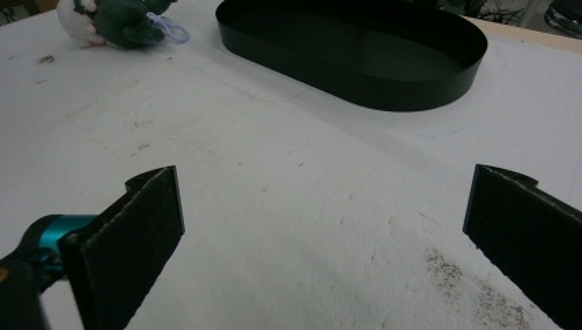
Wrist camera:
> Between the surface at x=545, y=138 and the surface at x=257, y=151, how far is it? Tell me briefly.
Going straight from the surface at x=257, y=151 to the surface at x=545, y=138 covers 212 mm.
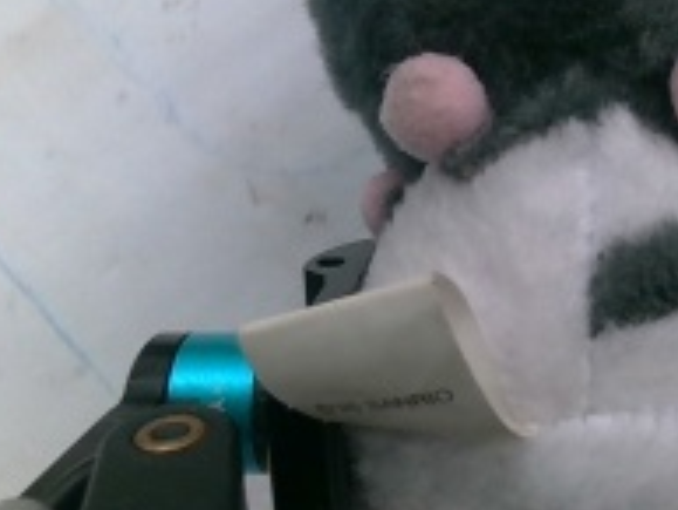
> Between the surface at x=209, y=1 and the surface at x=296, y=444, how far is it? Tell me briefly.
Going straight from the surface at x=296, y=444 to the surface at x=209, y=1 covers 147 mm.
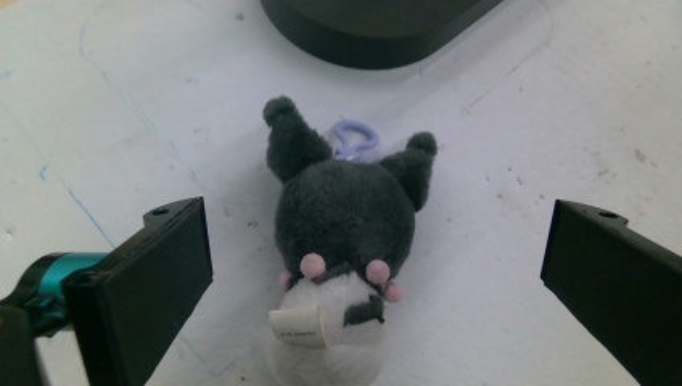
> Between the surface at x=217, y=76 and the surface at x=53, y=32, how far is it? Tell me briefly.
Going straight from the surface at x=53, y=32 to the surface at x=217, y=76 covers 104 mm.
